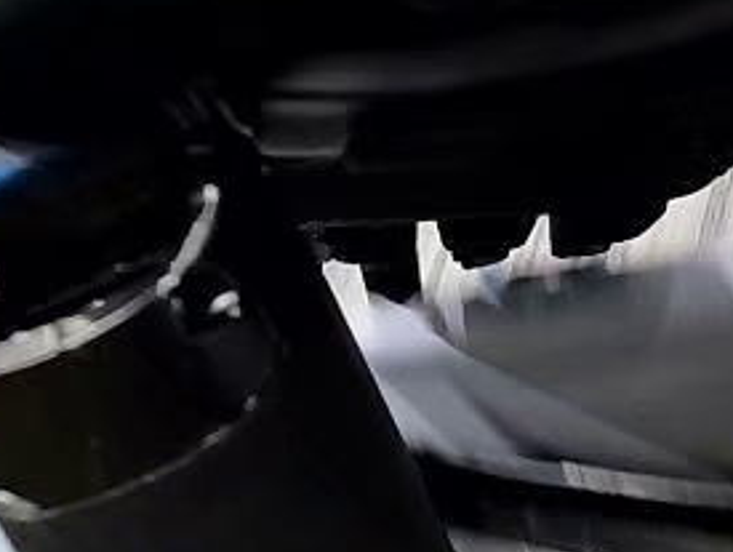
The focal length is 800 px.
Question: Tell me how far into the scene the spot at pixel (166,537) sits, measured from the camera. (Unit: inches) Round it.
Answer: about 2 in

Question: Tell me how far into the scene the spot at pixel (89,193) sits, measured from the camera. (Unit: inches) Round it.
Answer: about 2 in

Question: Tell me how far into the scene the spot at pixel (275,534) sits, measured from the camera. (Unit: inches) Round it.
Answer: about 2 in

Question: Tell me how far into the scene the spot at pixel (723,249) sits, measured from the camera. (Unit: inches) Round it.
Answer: about 5 in

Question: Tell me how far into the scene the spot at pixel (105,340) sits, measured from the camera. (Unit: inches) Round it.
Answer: about 2 in

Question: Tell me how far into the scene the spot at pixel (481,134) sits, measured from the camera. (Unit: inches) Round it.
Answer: about 3 in

